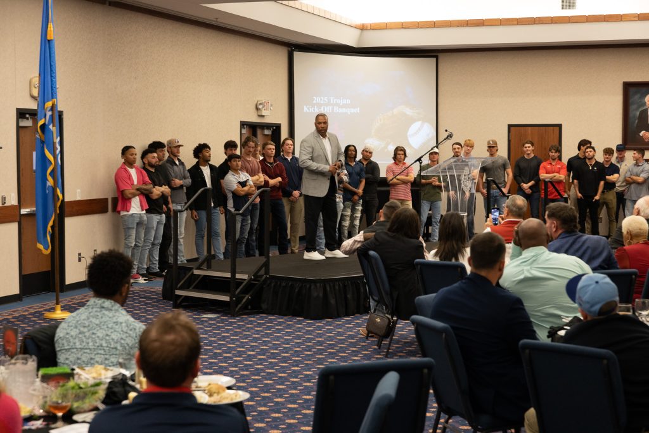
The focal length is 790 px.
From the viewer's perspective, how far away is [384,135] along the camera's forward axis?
14641mm

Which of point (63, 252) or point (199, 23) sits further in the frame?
point (199, 23)

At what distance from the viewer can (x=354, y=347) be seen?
6.49 m

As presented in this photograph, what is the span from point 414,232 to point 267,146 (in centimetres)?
537

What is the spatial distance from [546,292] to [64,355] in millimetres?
2382

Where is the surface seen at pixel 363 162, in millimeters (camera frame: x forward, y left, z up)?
(12898, -636, 879)

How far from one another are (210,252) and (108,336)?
5.20 metres

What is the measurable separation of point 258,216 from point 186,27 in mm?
2900

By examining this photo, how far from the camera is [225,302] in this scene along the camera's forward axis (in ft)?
27.5

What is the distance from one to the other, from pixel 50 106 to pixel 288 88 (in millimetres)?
6692

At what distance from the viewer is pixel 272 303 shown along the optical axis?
7973 millimetres

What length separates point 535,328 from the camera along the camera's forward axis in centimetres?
413

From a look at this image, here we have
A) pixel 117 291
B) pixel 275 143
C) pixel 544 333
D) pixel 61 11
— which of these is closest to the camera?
pixel 117 291

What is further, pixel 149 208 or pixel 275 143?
pixel 275 143

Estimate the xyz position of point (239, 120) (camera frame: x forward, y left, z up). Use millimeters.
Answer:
(12594, 1348, 1525)

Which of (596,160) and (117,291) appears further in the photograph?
(596,160)

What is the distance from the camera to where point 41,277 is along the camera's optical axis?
9.23 metres

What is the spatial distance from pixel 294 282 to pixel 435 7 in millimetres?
8515

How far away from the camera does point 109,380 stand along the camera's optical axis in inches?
108

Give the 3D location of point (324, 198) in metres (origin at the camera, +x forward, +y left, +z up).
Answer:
(8.73, 0.00, 0.20)

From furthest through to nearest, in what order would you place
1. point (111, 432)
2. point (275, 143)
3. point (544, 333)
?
point (275, 143)
point (544, 333)
point (111, 432)

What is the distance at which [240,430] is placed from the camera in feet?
6.61

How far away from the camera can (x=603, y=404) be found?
2867 millimetres
